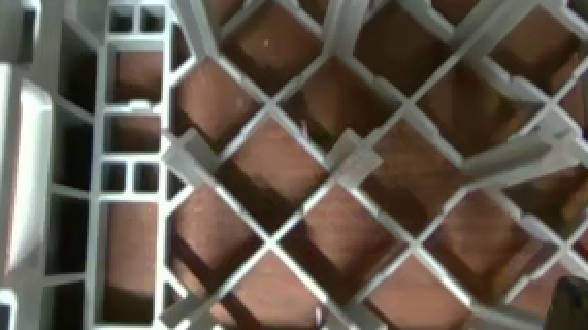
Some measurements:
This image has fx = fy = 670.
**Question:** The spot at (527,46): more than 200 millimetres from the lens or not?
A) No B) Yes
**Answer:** B)

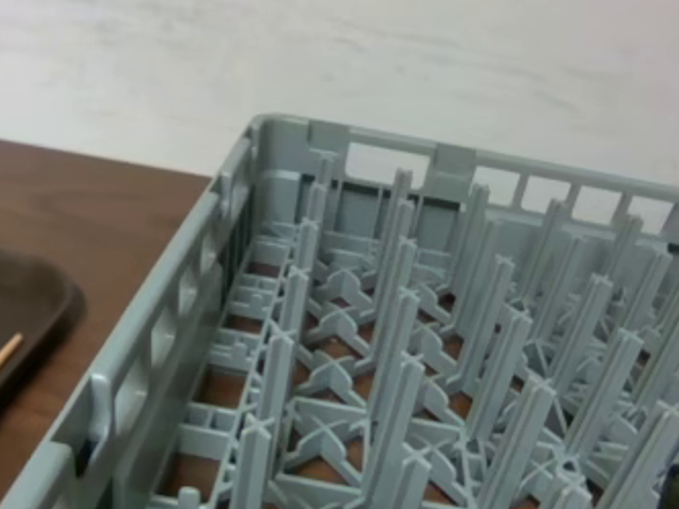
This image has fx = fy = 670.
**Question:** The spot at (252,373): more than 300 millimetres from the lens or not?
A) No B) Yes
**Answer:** B)

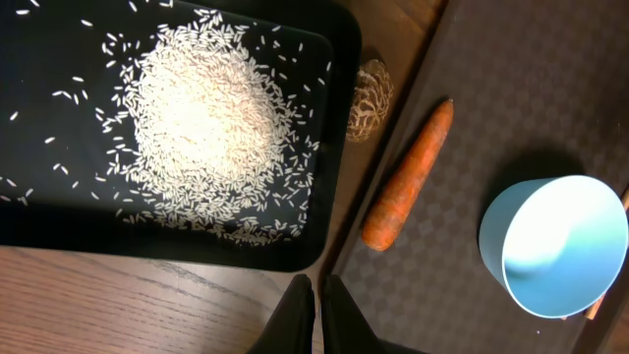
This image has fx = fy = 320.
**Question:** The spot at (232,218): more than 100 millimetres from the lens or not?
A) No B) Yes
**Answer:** B)

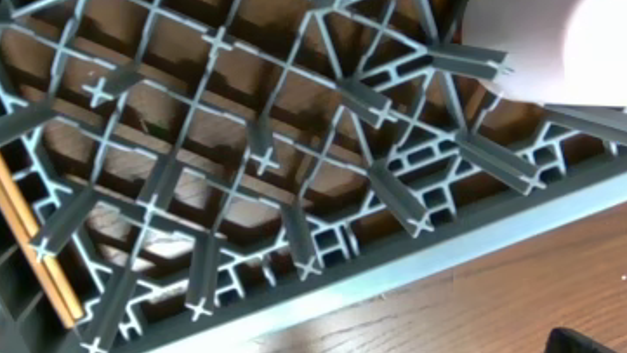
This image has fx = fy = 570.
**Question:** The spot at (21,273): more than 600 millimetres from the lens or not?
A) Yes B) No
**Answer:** B)

